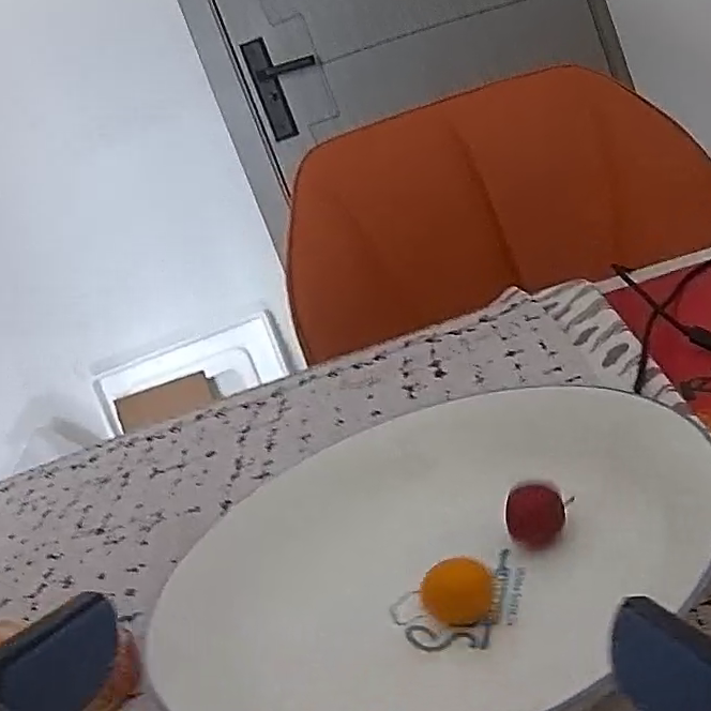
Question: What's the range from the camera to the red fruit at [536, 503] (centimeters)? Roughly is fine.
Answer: ~29 cm

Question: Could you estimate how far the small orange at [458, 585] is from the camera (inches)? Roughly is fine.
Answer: ~10 in

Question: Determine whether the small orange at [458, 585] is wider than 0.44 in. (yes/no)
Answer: yes

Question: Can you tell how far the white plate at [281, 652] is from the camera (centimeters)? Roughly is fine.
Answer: ~28 cm

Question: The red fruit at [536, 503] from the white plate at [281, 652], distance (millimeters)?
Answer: ~108 mm

